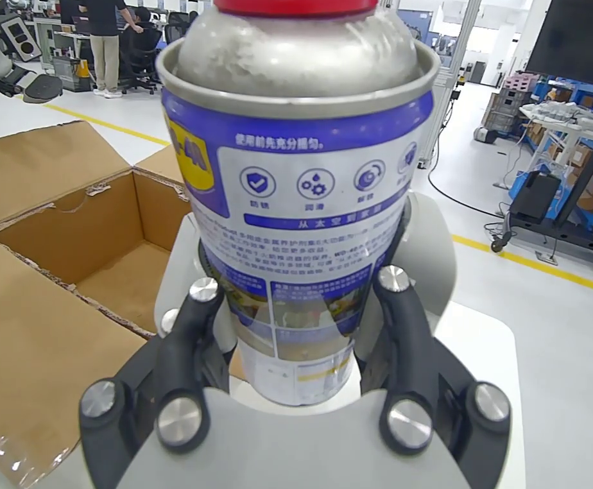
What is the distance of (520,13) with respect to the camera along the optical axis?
4321 mm

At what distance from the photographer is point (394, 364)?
0.236ft

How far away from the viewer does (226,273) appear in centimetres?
8.7

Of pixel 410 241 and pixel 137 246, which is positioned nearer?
pixel 410 241

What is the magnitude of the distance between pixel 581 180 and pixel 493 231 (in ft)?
1.99

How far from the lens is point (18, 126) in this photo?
2521 mm

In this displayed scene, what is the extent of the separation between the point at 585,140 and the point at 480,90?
3.82 metres

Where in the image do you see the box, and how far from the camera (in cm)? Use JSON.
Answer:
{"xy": [67, 244], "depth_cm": 46.7}

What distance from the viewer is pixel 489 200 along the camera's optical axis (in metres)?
2.49

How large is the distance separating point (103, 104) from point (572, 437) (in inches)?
185.96

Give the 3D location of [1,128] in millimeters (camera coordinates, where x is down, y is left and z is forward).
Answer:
(-964, 2494, 2429)

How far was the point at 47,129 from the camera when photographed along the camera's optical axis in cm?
46.3

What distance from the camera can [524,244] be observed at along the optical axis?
198.1 centimetres

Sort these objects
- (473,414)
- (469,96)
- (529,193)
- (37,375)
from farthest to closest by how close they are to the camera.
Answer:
(469,96) > (529,193) > (37,375) > (473,414)

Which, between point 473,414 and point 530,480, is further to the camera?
point 530,480

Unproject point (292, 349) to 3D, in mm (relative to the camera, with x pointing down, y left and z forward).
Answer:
(34, 2, 102)

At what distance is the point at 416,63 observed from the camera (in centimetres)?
6.2

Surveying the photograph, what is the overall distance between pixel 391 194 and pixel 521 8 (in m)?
6.75

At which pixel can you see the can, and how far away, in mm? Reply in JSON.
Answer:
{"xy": [299, 174], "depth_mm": 59}
